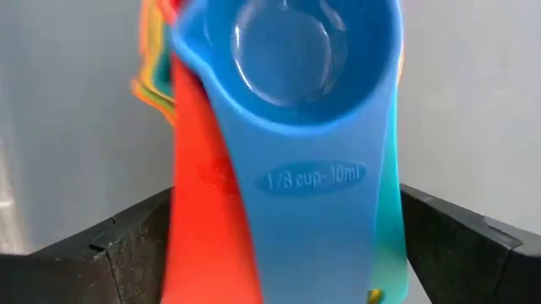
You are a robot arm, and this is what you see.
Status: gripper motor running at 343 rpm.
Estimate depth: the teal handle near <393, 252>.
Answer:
9.0 centimeters
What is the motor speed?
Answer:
The gripper motor is running at 343 rpm.
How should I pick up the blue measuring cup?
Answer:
Grip it by its flat handle.
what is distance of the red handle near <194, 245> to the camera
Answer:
8.2 centimeters
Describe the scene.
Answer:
A blue measuring cup with writing on its handle lies on top of other colorful pieces, including red and teal ones. Dark gripper fingers are on either side, and the background is plain grey.
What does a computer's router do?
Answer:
A router directs data between a local network and other networks, such as the internet.
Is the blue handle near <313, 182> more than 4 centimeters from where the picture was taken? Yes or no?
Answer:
yes
